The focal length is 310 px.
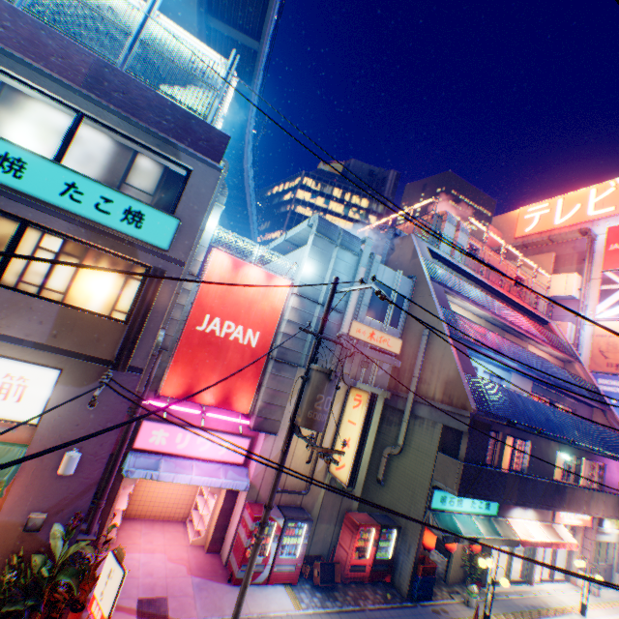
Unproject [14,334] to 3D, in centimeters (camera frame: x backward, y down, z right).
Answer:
(-686, 55, -654)

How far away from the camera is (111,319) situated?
25.5 ft

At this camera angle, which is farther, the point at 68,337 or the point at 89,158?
the point at 89,158

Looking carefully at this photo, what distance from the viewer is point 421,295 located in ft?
54.1

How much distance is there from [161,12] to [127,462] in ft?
73.5

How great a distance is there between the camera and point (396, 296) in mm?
14336

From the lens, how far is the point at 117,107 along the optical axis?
25.8 ft

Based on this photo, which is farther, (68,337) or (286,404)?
(286,404)

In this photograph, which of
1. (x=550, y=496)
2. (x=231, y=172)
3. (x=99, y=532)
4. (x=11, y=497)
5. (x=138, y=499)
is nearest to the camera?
(x=11, y=497)

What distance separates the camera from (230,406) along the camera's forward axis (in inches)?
412

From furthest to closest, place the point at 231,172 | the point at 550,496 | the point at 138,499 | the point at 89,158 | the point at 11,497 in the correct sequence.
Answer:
the point at 231,172, the point at 550,496, the point at 138,499, the point at 89,158, the point at 11,497

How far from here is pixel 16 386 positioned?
693 cm

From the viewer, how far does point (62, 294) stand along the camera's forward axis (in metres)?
7.76

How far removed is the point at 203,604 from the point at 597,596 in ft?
70.7

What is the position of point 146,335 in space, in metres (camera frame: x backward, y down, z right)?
(-8.02, 0.66, -4.22)

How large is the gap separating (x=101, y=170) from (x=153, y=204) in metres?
1.43

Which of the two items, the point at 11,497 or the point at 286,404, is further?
the point at 286,404

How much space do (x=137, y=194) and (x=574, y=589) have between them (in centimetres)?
2773

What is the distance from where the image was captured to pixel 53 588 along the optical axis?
22.4 feet

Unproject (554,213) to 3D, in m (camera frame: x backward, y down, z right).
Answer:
(-33.69, -10.47, 26.69)

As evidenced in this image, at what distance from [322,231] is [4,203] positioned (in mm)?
8977

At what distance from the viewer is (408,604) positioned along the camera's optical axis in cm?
1130

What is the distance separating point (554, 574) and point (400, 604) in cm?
1357
